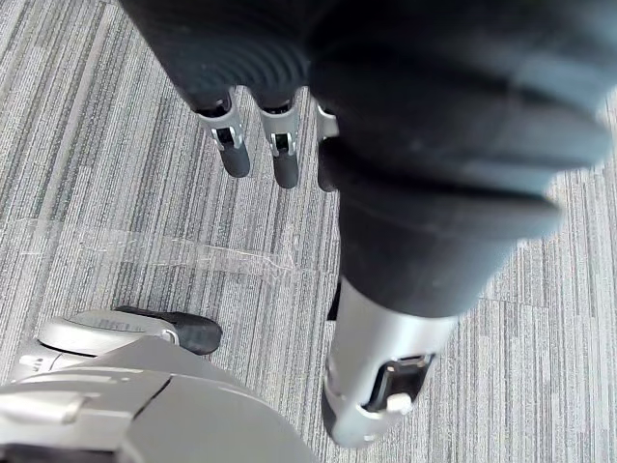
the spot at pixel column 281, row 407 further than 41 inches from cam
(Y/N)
N
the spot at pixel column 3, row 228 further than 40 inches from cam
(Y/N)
N
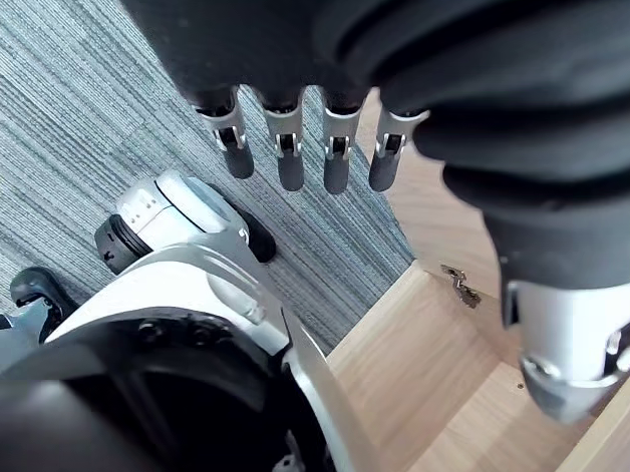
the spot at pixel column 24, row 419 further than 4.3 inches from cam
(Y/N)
N
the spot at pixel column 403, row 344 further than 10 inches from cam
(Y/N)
Y
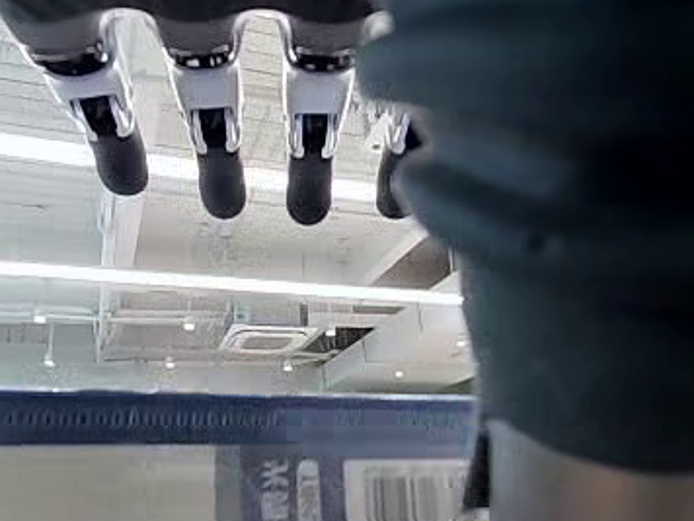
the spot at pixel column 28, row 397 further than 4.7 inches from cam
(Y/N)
N
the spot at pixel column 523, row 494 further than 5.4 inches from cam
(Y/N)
N
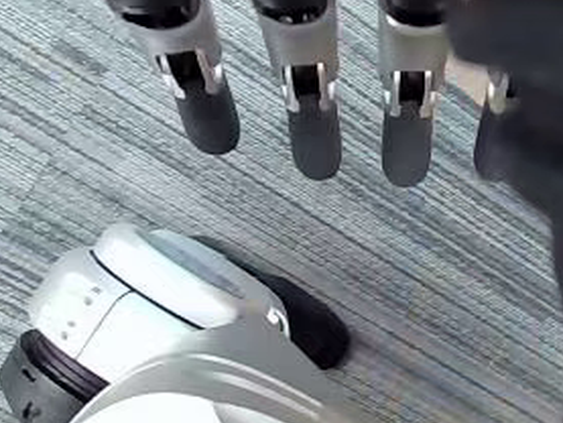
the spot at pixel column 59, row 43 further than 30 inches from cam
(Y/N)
N
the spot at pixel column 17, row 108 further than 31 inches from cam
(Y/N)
N
